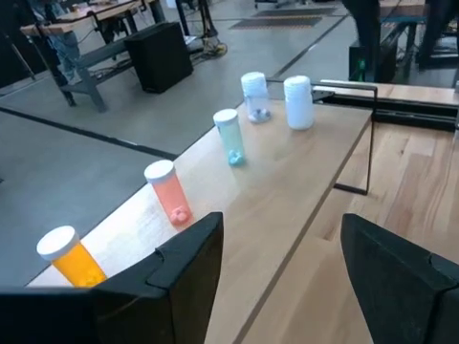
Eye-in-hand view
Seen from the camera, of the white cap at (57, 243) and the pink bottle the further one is the pink bottle.
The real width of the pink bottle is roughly 2.2 cm.
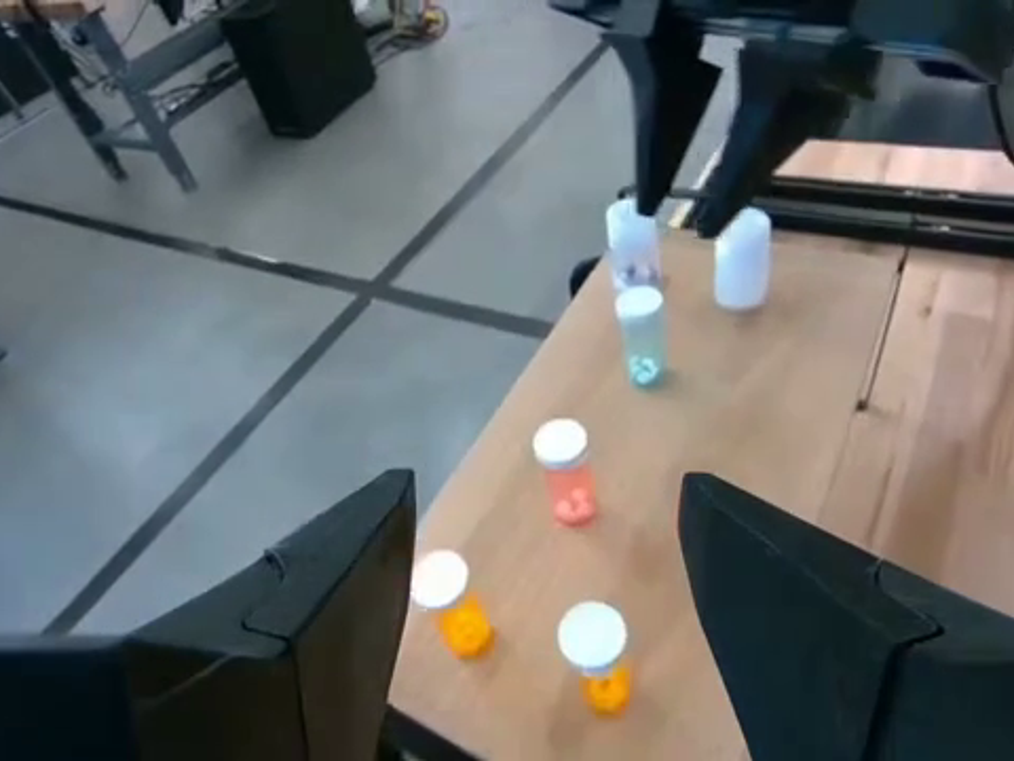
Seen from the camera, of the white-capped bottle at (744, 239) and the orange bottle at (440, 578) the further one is the white-capped bottle.
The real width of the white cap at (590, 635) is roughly 2.5 cm.
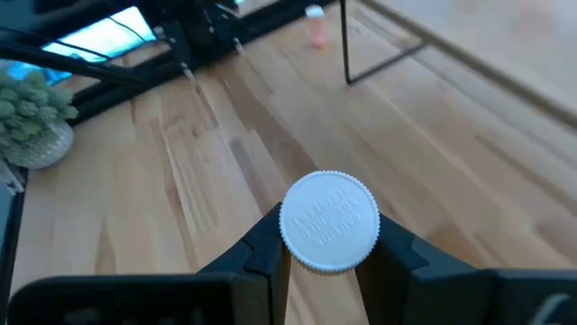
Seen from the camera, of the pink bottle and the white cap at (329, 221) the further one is the pink bottle.
